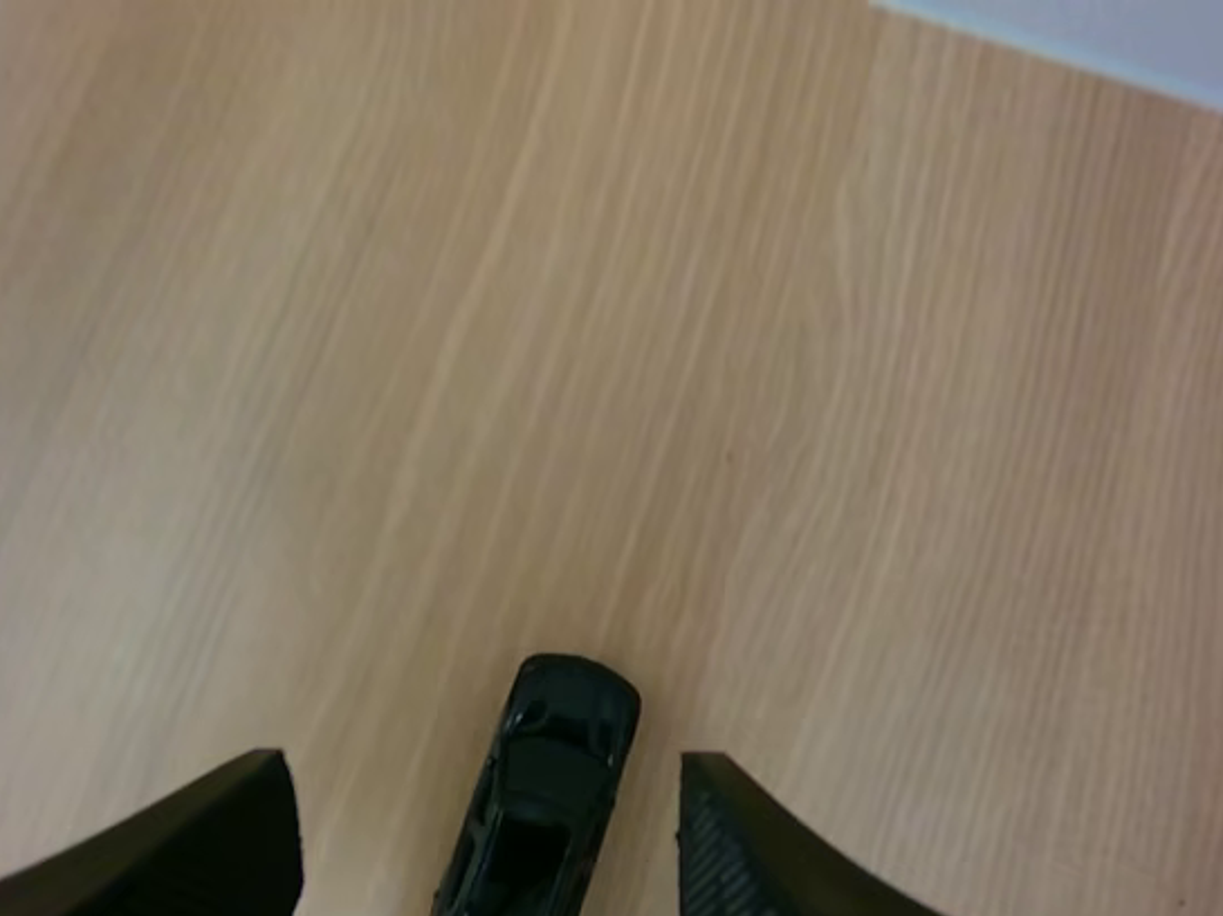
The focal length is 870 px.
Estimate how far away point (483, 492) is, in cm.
19.8
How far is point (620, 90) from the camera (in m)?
0.214
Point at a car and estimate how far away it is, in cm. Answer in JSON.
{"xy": [535, 829], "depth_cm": 16.6}
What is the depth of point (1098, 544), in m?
0.203
